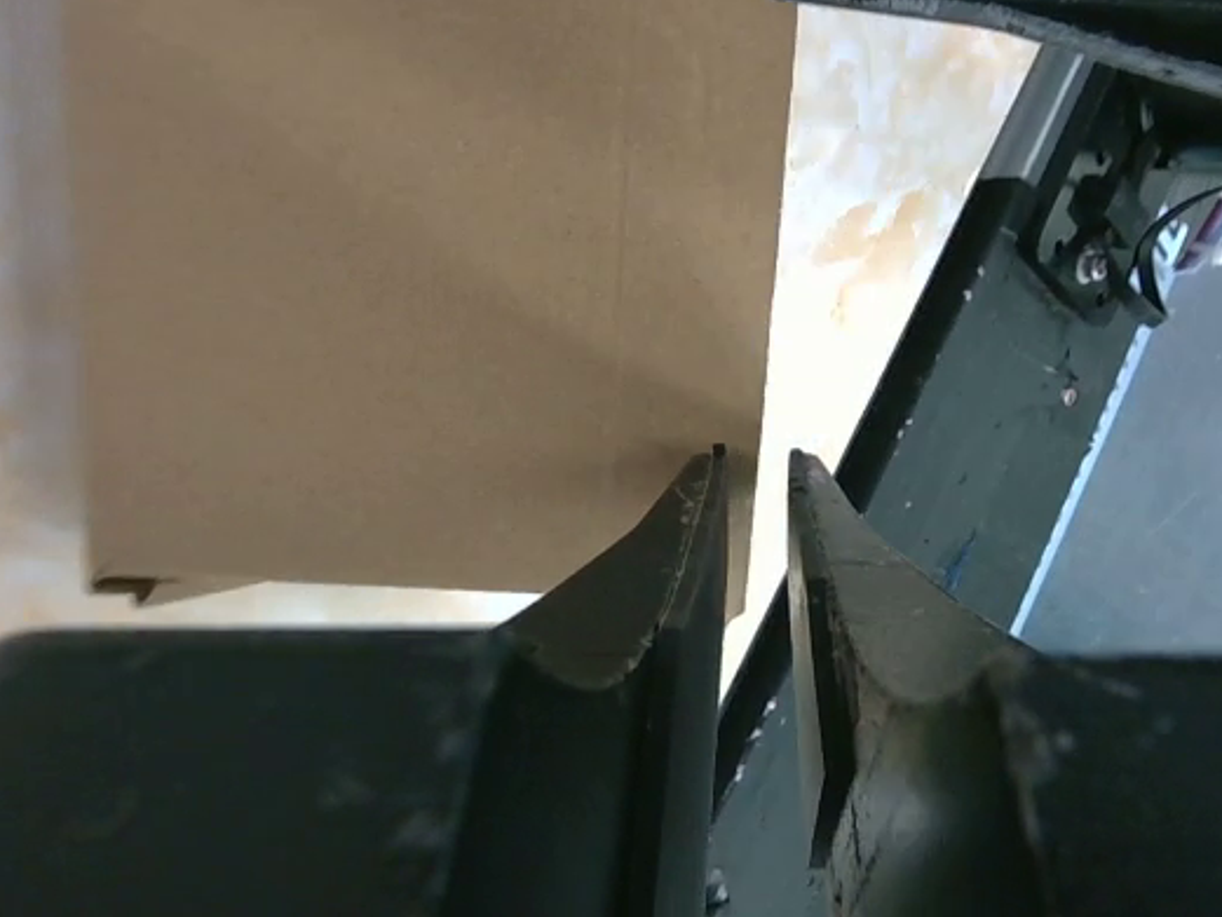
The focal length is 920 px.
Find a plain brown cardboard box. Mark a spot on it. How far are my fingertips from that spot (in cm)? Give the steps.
Where the fingertips would meet: pixel (754, 478), depth: about 14.9 cm
Plain brown cardboard box: pixel (425, 76), depth: about 13.7 cm
Forward = object depth - fingertip depth = 13.7 - 14.9 = -1.2 cm
Right of the fingertips: about -4.9 cm
Down from the fingertips: about -6.2 cm
Total distance = sqrt(forward^2 + right^2 + down^2) = sqrt((-1.2)^2 + (-4.9)^2 + (-6.2)^2) = 8.0 cm
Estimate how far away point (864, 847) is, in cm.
6.2
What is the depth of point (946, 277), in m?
0.33
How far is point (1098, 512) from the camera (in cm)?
41.3
